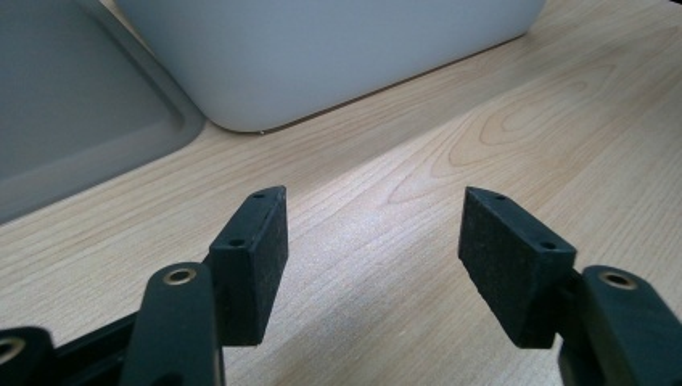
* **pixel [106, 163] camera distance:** 16 cm
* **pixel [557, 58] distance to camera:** 27 cm
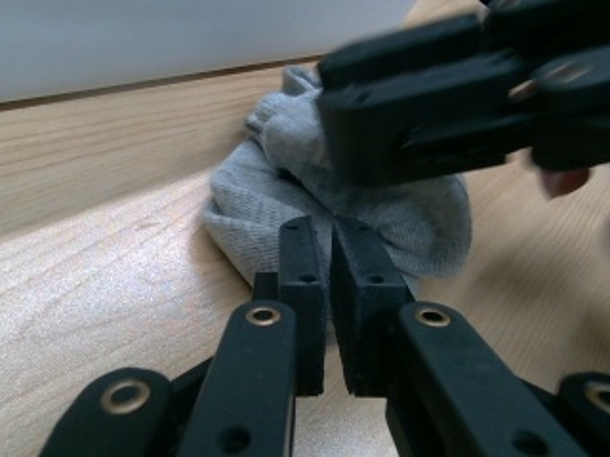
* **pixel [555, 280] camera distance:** 19 cm
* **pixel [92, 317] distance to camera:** 10 cm
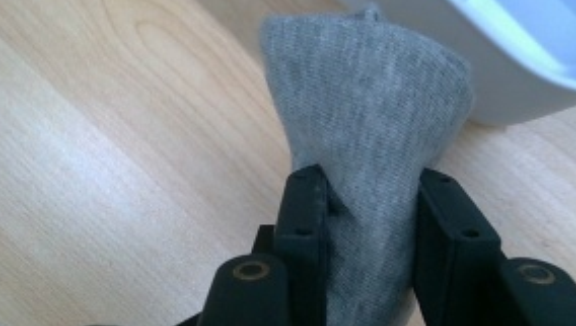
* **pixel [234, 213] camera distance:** 19 cm
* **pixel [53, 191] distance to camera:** 20 cm
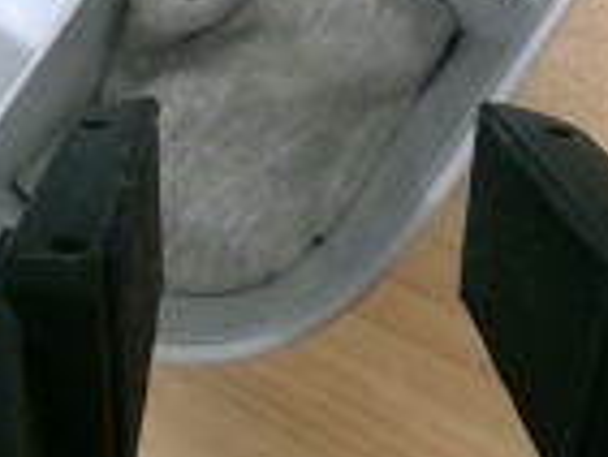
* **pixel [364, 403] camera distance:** 20 cm
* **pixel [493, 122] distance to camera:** 10 cm
